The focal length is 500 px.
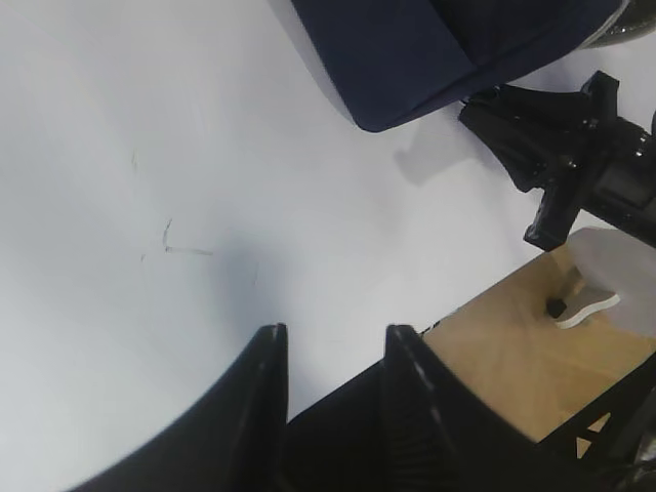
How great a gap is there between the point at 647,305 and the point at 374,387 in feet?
4.114

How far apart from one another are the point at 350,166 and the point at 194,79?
4.98 inches

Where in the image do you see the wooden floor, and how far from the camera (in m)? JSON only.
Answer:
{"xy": [513, 350], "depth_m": 1.449}

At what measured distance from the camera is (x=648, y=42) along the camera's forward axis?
0.497 m

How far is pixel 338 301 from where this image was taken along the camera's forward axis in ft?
1.252

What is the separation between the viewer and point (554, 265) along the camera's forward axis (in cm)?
151.3

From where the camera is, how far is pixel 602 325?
156.4cm

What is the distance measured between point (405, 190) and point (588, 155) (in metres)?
0.140

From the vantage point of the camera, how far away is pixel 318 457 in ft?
1.248

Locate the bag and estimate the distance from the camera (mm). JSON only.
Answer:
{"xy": [431, 42], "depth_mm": 276}

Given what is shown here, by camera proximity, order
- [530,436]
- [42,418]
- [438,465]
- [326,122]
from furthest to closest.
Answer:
[530,436], [326,122], [42,418], [438,465]

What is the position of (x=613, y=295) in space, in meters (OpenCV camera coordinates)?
(0.793, 0.185, 1.413)

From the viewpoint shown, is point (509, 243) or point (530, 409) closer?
point (509, 243)

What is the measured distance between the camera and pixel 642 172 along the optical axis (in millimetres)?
286

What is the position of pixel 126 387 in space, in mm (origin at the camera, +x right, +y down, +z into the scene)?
(-130, 103, 329)

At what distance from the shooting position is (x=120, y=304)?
1.071 feet

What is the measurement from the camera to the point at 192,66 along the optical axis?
0.341m

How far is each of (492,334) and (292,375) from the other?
3.864 feet

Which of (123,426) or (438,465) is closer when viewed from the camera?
(438,465)
